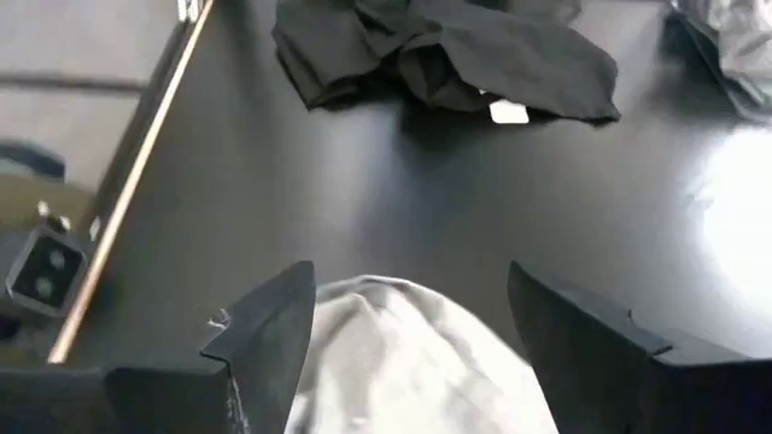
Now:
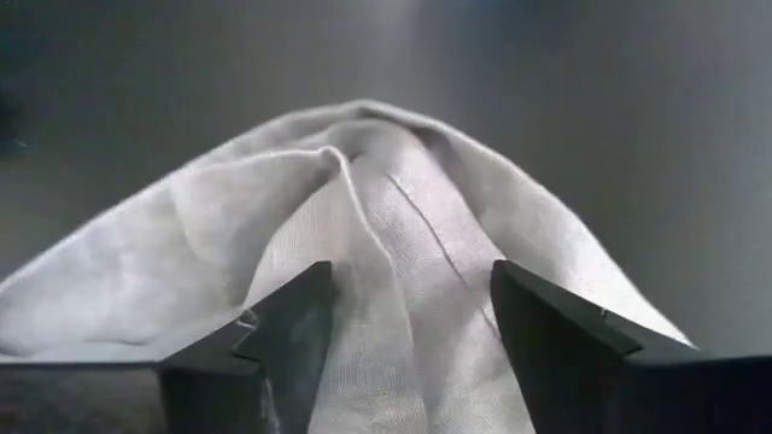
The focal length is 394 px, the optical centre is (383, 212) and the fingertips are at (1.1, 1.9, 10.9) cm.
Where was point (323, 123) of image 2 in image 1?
[344, 289]
